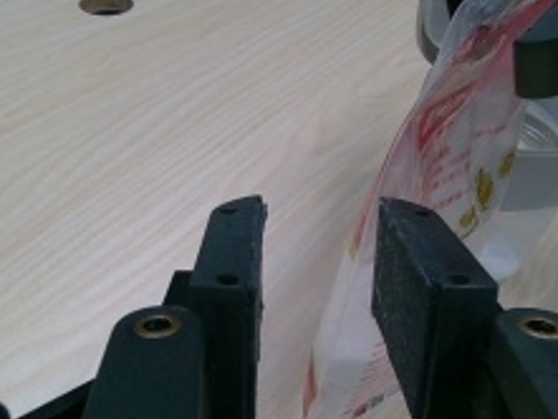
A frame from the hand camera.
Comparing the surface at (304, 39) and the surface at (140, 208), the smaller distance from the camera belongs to the surface at (140, 208).
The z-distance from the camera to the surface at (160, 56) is 47.0 cm.
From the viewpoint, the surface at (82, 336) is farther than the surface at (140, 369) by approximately 20.7 cm.
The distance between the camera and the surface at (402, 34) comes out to 54.7 cm.
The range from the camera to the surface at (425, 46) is 29.7 cm.
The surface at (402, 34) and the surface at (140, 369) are 53.7 cm apart.
